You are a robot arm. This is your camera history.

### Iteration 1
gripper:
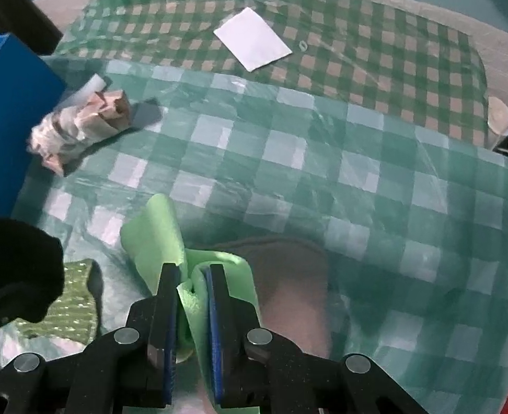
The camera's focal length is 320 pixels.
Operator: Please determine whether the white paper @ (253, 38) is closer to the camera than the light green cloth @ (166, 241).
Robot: No.

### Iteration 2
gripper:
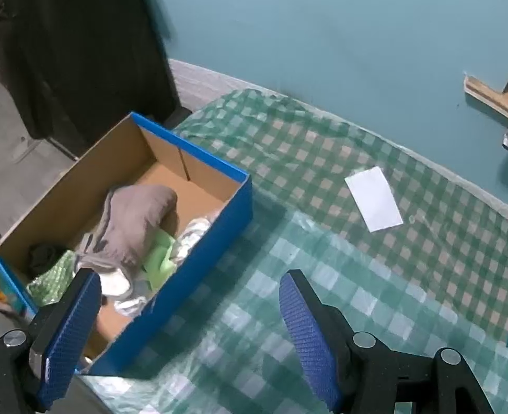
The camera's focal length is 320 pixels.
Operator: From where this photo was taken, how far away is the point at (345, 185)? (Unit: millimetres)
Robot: 888 millimetres.
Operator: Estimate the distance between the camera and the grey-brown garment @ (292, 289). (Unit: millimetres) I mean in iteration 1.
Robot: 244 millimetres.
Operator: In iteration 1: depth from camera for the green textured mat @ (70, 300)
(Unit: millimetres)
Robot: 258 millimetres.
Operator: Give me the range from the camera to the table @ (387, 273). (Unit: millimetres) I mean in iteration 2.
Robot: 434 millimetres.
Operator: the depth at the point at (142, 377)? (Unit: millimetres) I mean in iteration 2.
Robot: 365 millimetres.
